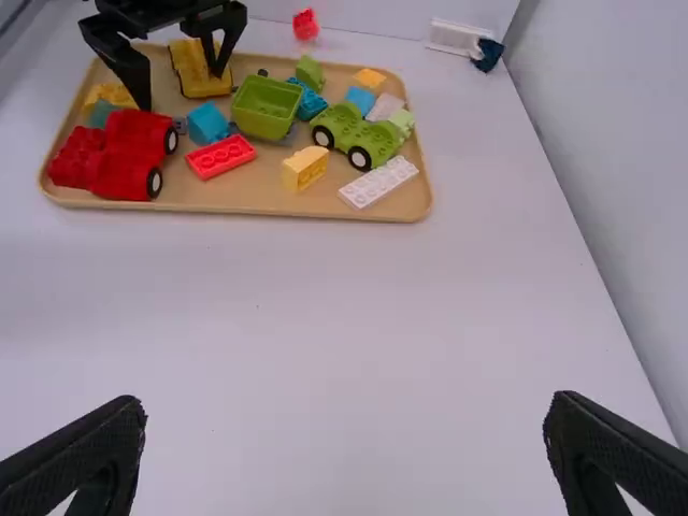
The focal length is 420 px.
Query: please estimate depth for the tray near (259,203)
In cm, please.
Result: 41.6 cm
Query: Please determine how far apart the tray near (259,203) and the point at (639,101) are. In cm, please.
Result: 41.0 cm
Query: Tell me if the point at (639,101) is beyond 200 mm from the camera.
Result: yes
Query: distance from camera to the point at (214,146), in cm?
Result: 43.2 cm
